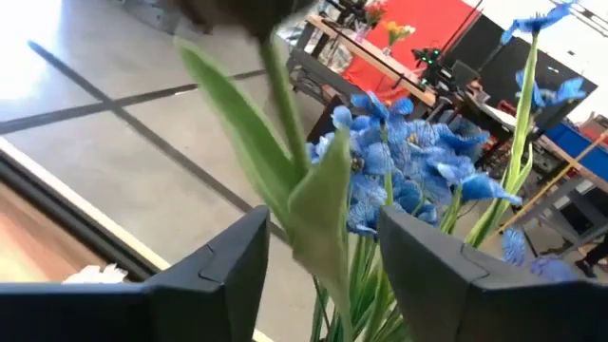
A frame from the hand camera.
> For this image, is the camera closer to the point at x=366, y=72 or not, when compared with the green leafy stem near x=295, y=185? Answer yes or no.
No.
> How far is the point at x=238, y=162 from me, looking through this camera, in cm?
199.1cm.
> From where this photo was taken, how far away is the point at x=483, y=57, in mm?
3878mm.
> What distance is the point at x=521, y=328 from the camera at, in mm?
48mm.
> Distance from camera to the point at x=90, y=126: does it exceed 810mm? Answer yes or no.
Yes.
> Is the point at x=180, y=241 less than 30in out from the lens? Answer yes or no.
No.
